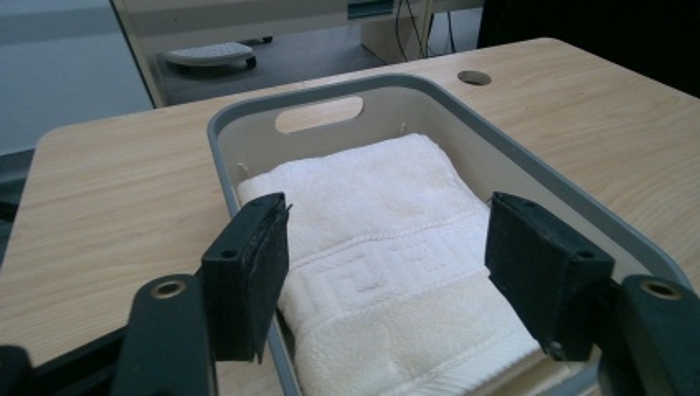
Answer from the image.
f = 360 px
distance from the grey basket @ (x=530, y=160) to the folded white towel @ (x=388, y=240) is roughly 0.110 meters
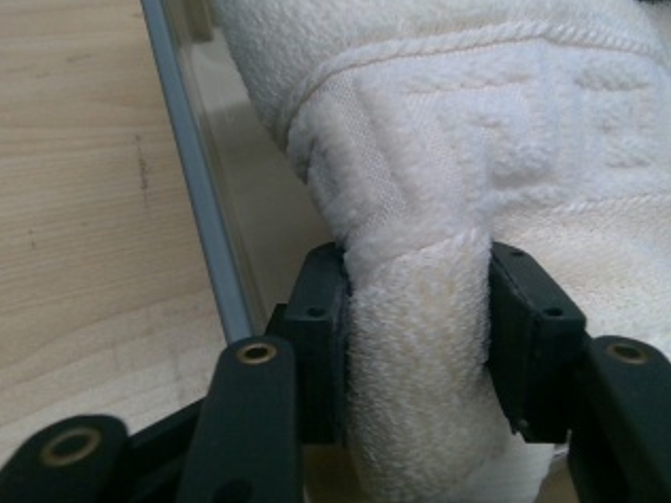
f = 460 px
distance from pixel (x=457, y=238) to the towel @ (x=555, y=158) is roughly 0.041 meters
